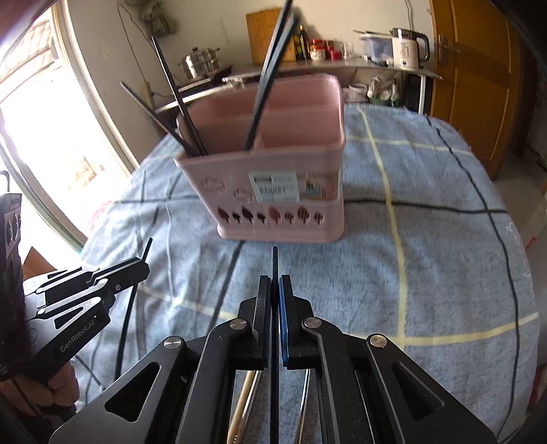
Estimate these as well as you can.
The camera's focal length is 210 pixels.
<question>Compute the depth of the pink divided basket at (x=274, y=191) in camera coordinates. Report lengths in centimeters. A rough figure will do.</question>
<answer>~18 cm.</answer>
<question>distance the point at (x=404, y=275) and the pink divided basket at (x=274, y=191)
Report lengths in centimeters. A rough figure will do.</question>
<answer>~15 cm.</answer>
<question>The point at (x=135, y=277) — depth in centimeters? A rough figure will do.</question>
<answer>~15 cm.</answer>
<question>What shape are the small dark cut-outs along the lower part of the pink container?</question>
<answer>Teardrop-shaped</answer>
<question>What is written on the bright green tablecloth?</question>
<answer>The tablecloth is blue-grey, not green</answer>
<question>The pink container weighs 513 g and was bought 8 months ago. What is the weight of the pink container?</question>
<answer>513 g</answer>
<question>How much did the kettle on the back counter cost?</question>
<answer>The photo can't show what the kettle cost.</answer>
